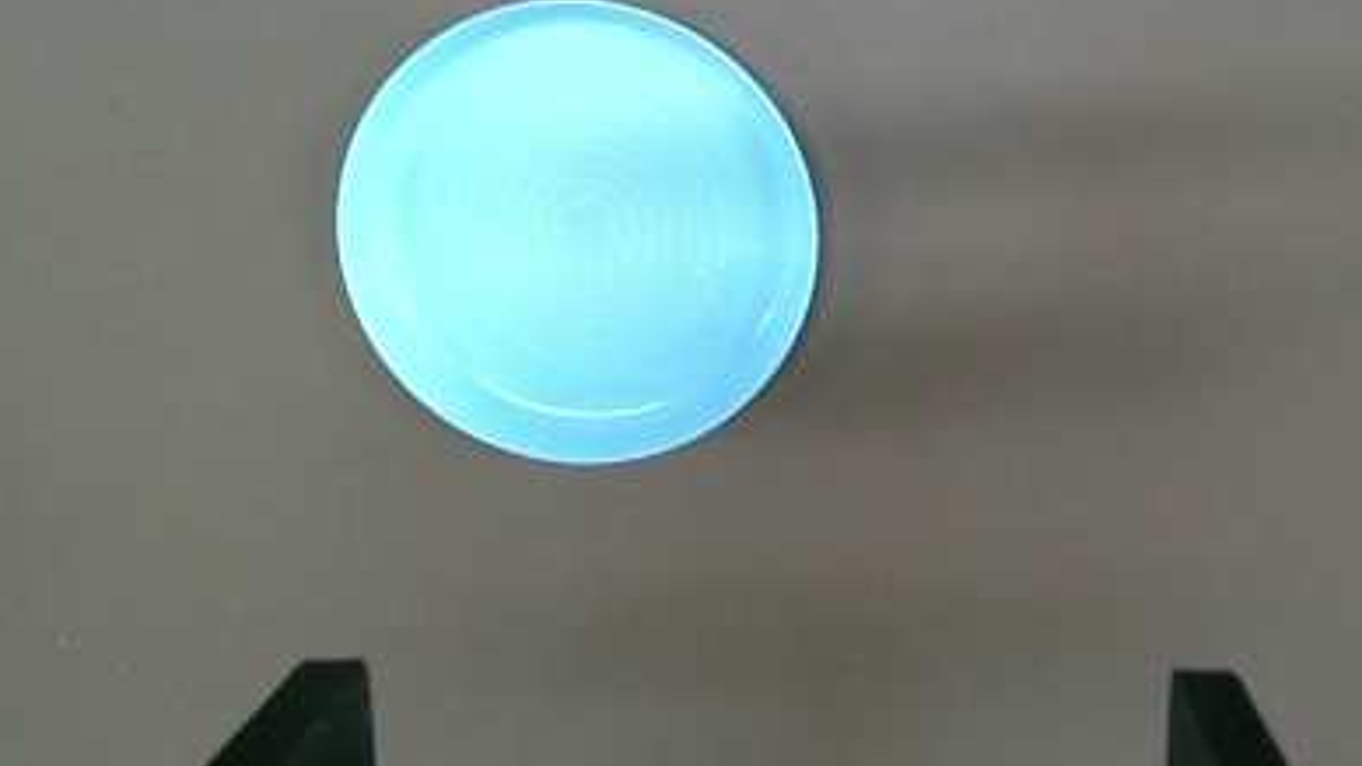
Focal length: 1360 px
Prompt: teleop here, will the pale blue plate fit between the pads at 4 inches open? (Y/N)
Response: N

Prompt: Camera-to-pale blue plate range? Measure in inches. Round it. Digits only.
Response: 21

